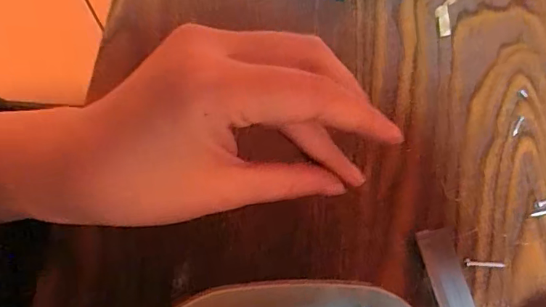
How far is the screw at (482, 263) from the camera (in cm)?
24.1
